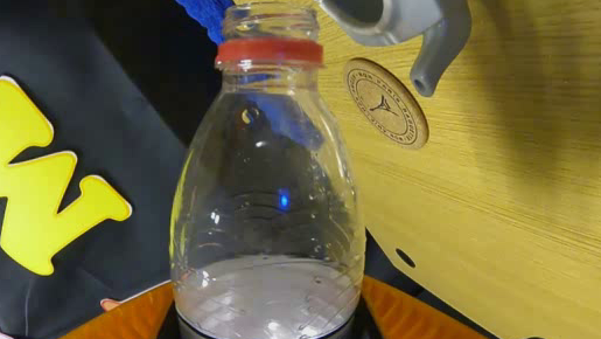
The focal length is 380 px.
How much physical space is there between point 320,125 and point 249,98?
21 mm

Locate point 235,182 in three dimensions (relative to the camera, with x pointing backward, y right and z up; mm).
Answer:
(-93, -16, -4)

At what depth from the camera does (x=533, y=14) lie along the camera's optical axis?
11.9 cm

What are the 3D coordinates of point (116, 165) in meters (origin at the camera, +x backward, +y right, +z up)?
(-0.532, -0.289, 0.001)

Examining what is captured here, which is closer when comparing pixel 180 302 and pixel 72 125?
pixel 180 302

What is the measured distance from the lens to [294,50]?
0.093 m

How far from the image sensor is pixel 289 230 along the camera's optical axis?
94 millimetres

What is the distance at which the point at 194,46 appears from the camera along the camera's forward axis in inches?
20.31

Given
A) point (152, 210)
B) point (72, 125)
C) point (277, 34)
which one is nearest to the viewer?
point (277, 34)

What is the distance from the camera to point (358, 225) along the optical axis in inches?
4.29

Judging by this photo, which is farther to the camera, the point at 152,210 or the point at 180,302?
the point at 152,210

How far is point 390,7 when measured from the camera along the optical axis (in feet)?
0.324

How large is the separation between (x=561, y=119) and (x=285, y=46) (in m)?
0.143

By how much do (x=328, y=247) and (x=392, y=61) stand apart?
188 millimetres

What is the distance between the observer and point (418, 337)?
0.098 m

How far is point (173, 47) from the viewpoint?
1.651 feet

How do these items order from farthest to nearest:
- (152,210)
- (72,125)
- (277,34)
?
(152,210) → (72,125) → (277,34)

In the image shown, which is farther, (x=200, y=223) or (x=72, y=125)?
(x=72, y=125)

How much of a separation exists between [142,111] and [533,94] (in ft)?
1.676

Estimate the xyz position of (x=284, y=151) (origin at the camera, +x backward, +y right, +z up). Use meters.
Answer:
(-0.095, -0.004, 0.005)

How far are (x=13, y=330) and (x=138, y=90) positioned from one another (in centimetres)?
70.6

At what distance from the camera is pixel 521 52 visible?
0.141 metres

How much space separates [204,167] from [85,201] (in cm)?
55.0
